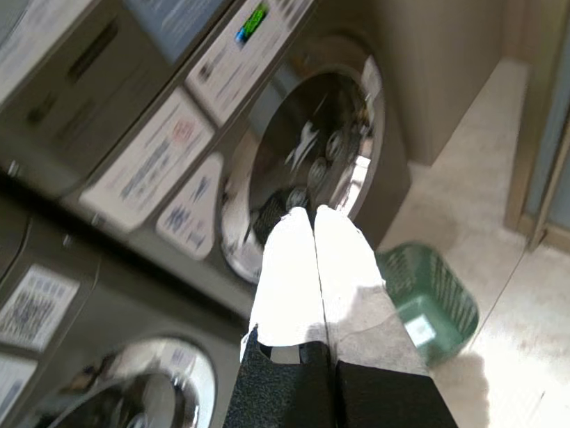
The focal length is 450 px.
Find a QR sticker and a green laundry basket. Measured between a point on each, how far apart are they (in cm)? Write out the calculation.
QR sticker: pixel (30, 316), depth ~ 60.2 cm
Green laundry basket: pixel (417, 274), depth ~ 116.5 cm
Offset across the image ~ 69.1 cm
Depth offset = 116.5 - 60.2 = 56.3 cm
Straight-line distance = sqrt(offset across the image**2 + depth offset**2) = sqrt(69.1**2 + 56.3**2) = 89.1 cm
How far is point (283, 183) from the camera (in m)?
0.938
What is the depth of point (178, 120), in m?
0.637
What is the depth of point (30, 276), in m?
0.581
